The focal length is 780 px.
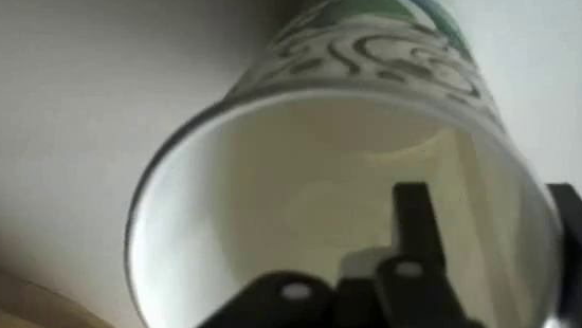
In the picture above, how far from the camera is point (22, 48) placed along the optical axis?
0.26 m

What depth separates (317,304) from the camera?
11.9 centimetres

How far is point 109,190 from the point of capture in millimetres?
285

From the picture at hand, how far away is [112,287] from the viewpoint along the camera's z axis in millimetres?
309

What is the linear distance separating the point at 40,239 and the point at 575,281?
21.4cm

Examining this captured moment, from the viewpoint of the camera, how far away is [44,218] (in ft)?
0.96

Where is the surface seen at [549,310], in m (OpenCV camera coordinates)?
(0.049, 0.028, 0.144)

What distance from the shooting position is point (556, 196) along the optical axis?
0.15 meters

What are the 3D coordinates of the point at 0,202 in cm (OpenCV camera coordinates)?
(-10.5, 1.4, 29.1)

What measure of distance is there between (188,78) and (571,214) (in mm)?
146

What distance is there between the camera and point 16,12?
251mm

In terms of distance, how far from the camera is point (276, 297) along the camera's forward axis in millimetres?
118

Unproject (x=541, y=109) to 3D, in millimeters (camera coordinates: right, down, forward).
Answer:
(83, -18, 253)

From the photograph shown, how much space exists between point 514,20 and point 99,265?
17.7 centimetres

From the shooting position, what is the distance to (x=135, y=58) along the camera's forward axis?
25.6cm

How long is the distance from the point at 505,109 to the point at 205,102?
0.10 meters

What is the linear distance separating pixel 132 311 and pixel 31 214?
56mm
